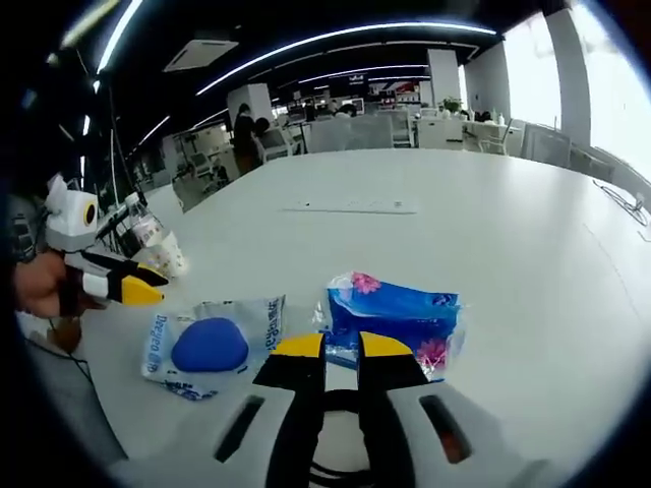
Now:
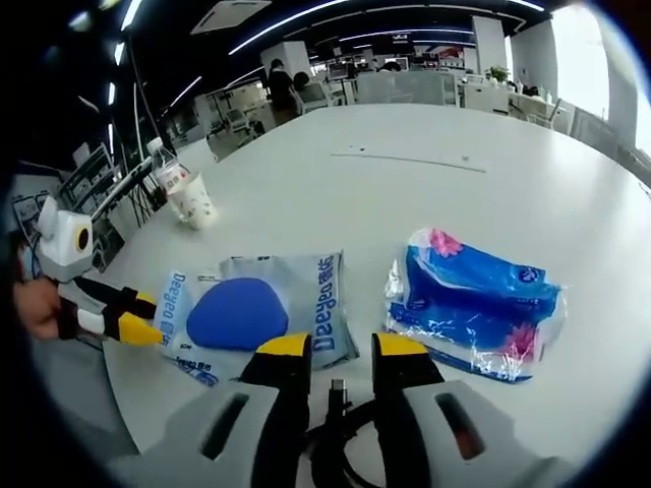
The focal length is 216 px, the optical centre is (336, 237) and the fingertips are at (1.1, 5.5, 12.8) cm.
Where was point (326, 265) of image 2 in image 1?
[273, 306]
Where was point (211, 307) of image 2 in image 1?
[190, 341]
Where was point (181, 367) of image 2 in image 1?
[169, 388]
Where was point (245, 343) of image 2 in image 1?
[219, 366]
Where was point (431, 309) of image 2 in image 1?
[352, 333]
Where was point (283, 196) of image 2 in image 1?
[241, 250]
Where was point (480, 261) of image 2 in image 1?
[397, 294]
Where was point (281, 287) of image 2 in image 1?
[241, 323]
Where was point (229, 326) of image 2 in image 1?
[205, 354]
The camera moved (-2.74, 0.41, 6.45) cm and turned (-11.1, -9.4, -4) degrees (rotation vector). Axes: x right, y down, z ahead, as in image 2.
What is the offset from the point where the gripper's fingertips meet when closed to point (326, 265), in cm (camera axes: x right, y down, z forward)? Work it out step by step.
Match in image 1: (273, 306)
Lens distortion: too large to triangulate
Estimated depth: about 19.6 cm
Right of the camera = (x - centre x) * depth / focal length = (326 - 336) * 19.6 / 216 = -0.9 cm
Down from the camera = (y - centre y) * depth / focal length = (265 - 237) * 19.6 / 216 = 2.5 cm
From the fingertips = (right, down, depth) - fingertips = (-0.9, 2.5, 19.6) - (1.1, 5.5, 12.8) = (-2.0, -3.0, 6.8) cm
If I closed now, would that point be between the fingertips? no
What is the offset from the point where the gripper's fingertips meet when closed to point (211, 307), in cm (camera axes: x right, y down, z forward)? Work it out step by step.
Match in image 1: (190, 341)
Lens distortion: too large to triangulate
Estimated depth: about 17.5 cm
Right of the camera: about -12.2 cm
Down from the camera: about 6.8 cm
From the fingertips = (right, down, depth) - fingertips = (-12.2, 6.8, 17.5) - (1.1, 5.5, 12.8) = (-13.3, 1.3, 4.7) cm
If I closed now, would that point be between the fingertips? no
